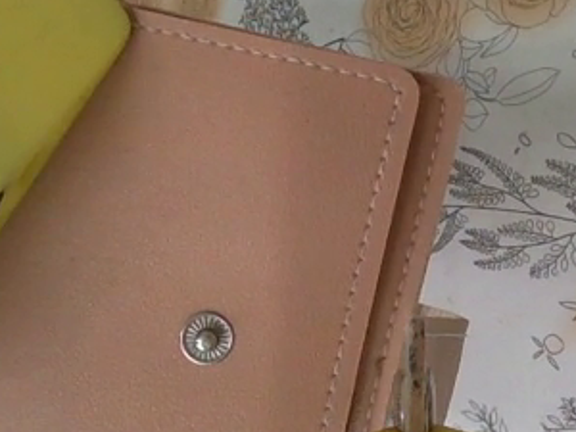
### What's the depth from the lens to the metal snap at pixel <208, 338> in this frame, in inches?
It's about 5.0in away.

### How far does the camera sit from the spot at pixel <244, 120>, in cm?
Roughly 12.4cm from the viewpoint.

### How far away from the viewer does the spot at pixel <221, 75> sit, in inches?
Estimated at 4.9in.

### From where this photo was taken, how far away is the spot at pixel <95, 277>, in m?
The spot at pixel <95, 277> sits about 0.130m away.

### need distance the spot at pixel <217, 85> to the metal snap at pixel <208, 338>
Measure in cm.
approx 4.2cm

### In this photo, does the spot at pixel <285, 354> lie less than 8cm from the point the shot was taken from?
No

